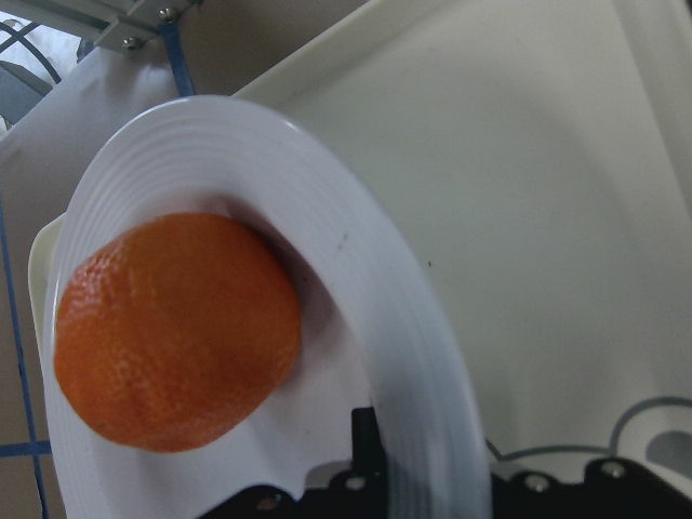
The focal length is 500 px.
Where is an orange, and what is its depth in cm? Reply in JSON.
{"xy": [178, 319], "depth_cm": 14.2}
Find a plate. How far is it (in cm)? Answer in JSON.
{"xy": [381, 348], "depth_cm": 11.7}
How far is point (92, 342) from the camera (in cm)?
14.0
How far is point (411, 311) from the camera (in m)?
0.110
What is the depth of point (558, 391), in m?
0.157
